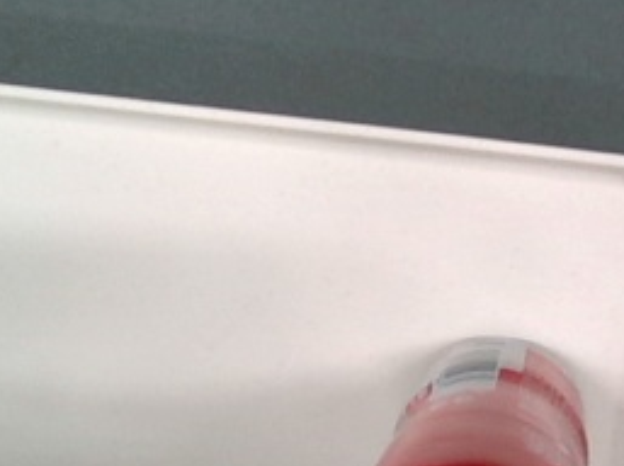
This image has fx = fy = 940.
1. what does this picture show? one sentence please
a blurry close-up of a reddish, clear-edged container with a grey and white label patch on a smooth white surface, with a dark grey-green area beyond the surface's raised edge.
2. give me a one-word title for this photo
container
3. Find out if pixel (146,23) is farther than 50 cm from the camera
No.
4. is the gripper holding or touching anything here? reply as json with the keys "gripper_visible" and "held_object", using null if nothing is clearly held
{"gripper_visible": false, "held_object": null}
5. Say which is nearer to the lens: the tray seen at (1,391) or pixel (549,35).
pixel (549,35)
6. Give me the depth of pixel (66,384). Report lengths in cm. Number only.
31.2
